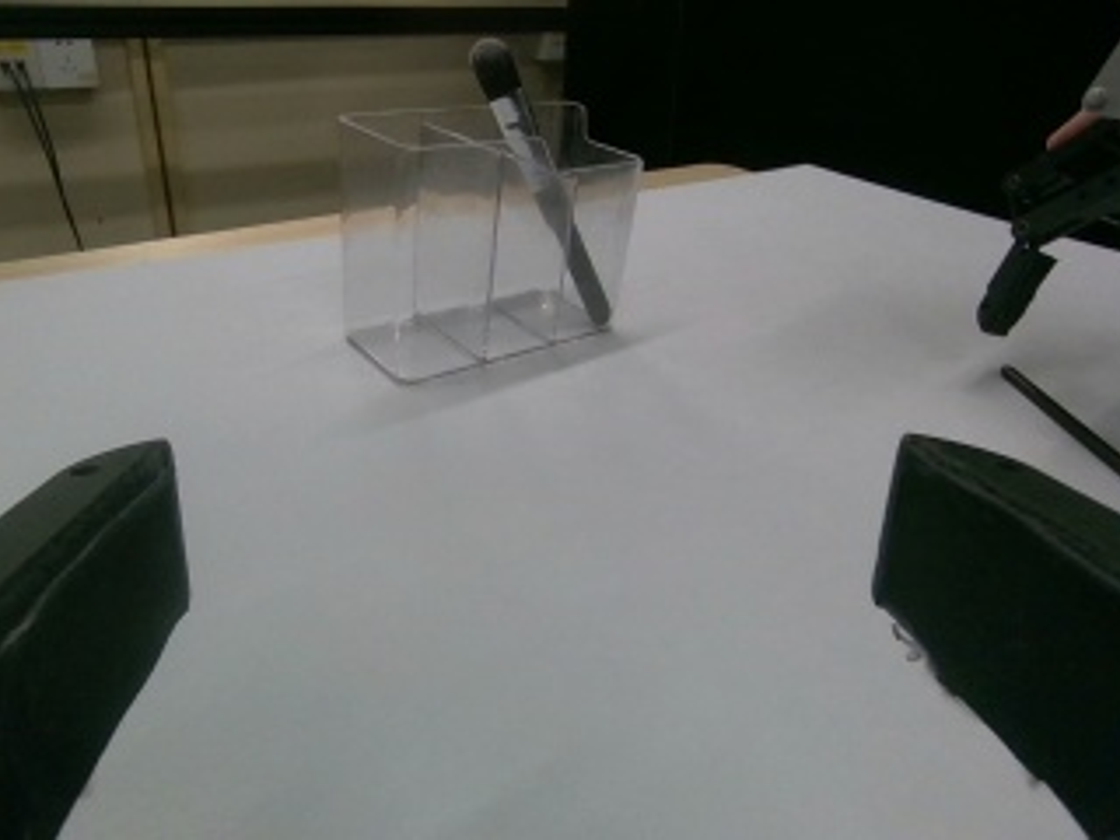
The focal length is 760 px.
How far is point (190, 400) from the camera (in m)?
0.31
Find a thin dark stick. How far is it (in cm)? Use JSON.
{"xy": [1107, 453], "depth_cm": 30.5}
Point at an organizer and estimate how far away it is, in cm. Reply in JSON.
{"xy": [484, 222], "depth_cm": 30.7}
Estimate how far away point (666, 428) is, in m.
0.31
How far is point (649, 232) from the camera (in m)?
0.52
